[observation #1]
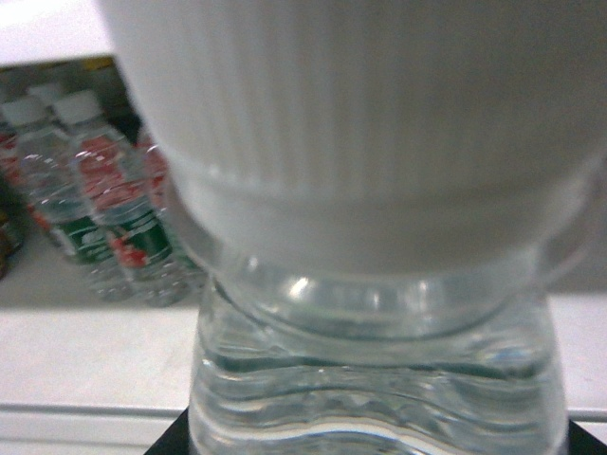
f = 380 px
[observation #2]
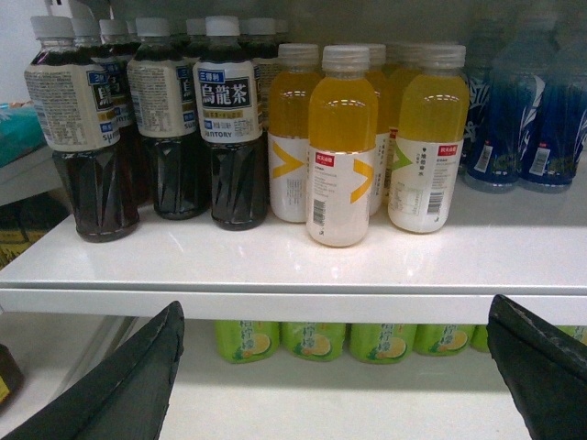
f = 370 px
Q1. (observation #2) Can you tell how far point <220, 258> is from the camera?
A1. 36.3 cm

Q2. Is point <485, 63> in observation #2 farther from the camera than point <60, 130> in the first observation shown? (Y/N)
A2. Y

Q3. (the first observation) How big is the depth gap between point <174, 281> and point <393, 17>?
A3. 21.1 cm

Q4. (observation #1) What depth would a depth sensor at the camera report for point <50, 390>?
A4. 34.7 cm

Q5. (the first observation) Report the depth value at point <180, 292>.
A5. 41.0 cm

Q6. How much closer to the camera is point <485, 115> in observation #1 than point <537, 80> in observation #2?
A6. 24.0 cm

